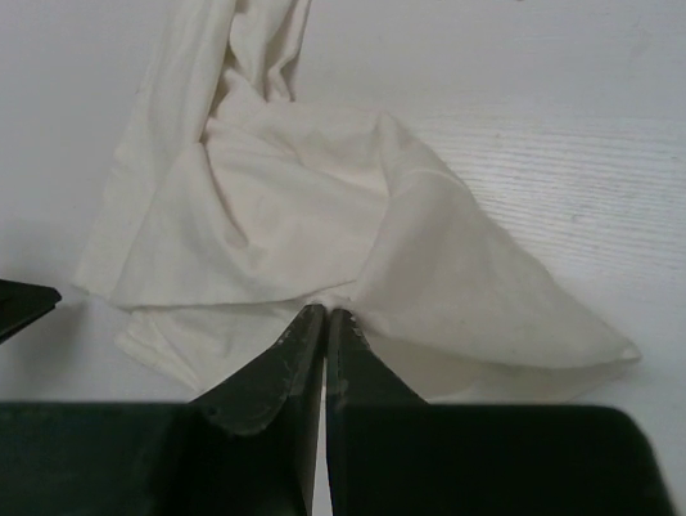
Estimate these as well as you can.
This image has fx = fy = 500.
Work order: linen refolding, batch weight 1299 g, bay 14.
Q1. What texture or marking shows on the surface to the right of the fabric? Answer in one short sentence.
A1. The pale surface has faint, fine lines running across it, like wood grain.

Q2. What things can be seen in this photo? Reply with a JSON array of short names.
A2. ["cloth", "gripper", "tabletop", "dark pointed object"]

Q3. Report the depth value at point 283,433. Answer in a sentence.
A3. It's 6.9 centimeters away.

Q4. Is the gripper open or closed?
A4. Almost fully closed

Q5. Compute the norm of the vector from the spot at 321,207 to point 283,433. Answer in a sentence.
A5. My estimate is 32.2 centimeters.

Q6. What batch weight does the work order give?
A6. 1299 g

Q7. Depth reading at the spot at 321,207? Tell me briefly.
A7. Maybe 38.5 centimeters.

